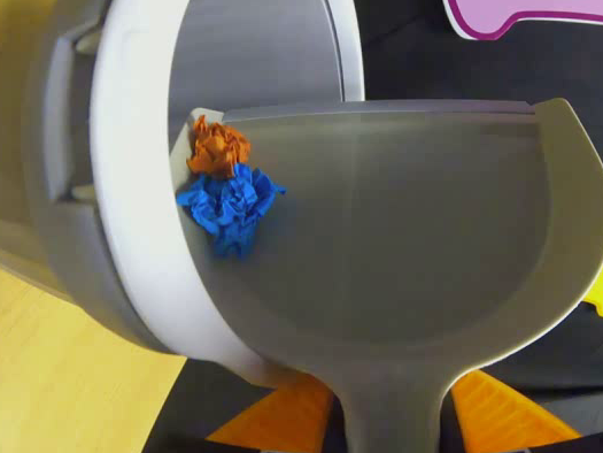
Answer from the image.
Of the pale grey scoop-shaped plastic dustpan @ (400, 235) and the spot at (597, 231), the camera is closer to the spot at (597, 231).
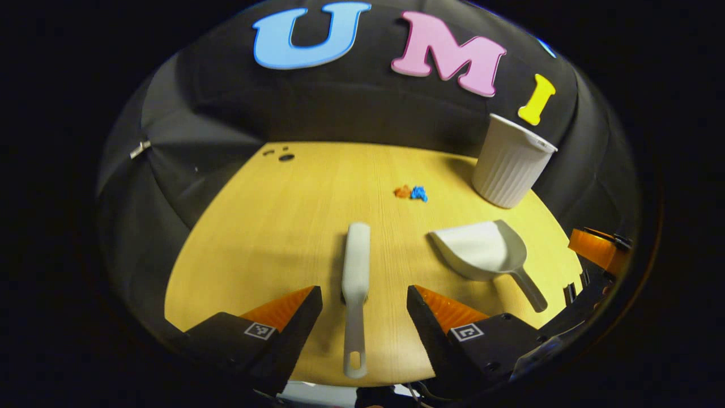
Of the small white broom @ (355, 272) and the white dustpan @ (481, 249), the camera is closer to the small white broom.
